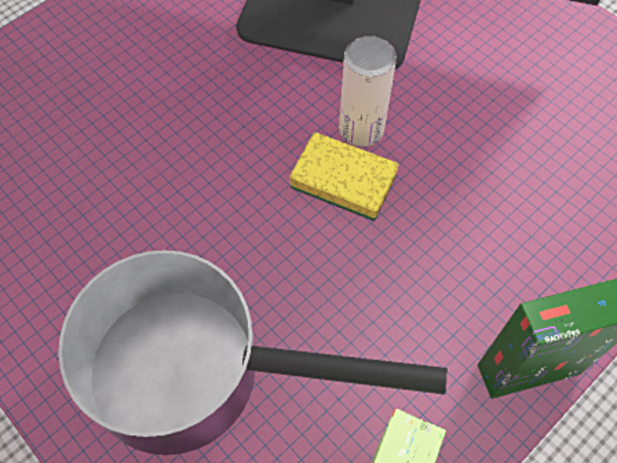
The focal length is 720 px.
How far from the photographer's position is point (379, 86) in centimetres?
73.7

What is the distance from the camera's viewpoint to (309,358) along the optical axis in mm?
612

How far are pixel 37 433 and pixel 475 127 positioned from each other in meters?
0.579

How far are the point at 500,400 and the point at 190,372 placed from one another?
0.302m

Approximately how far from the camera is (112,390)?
69.9 cm

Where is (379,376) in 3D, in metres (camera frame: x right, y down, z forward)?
(0.058, 0.119, 0.595)

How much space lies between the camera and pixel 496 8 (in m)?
0.938

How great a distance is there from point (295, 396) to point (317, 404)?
0.023m

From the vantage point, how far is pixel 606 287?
581 millimetres

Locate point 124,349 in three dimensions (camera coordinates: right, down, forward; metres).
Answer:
(-0.185, 0.118, 0.718)

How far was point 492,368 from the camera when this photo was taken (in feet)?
2.220

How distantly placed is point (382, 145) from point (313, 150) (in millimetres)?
88

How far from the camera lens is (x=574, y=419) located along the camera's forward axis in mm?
1462

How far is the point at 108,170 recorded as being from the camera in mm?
821

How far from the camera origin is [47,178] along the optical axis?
81.5cm

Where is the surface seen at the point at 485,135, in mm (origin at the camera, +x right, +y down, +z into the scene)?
(207, -112, 845)
